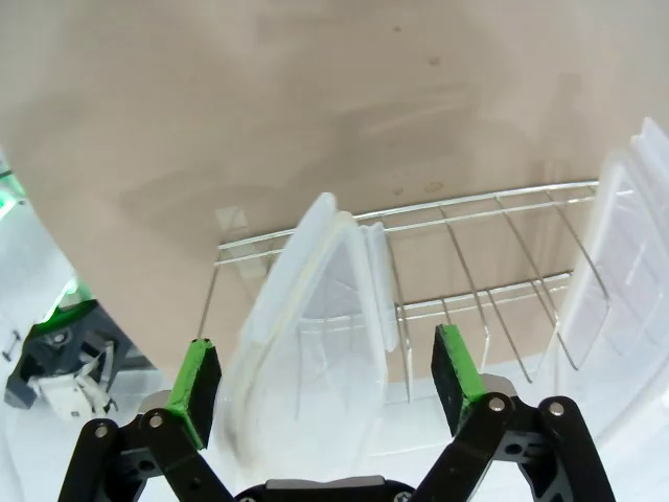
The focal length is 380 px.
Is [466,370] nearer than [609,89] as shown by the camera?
Yes

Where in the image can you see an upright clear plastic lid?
[304, 345]

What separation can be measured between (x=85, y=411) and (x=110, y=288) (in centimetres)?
179.3

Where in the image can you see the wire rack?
(469, 213)

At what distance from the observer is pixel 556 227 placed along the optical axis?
242 mm

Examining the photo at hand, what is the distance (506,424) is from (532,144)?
18.1cm

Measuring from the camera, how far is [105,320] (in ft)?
5.856

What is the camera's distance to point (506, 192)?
228mm

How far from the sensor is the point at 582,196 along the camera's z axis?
0.224 meters

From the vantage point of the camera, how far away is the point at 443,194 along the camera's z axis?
23.1 cm

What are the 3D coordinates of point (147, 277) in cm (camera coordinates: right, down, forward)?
(-15.7, 1.6, 28.5)

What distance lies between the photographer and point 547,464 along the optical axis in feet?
0.269

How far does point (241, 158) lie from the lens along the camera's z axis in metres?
0.220

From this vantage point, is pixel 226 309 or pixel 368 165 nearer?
pixel 368 165

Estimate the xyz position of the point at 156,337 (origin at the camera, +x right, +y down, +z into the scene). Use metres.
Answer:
(-0.177, 0.077, 0.334)

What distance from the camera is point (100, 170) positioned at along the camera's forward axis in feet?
0.733

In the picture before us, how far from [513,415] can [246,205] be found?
0.201m

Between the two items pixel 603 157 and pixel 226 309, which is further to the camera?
pixel 226 309

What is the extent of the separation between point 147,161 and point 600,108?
291mm
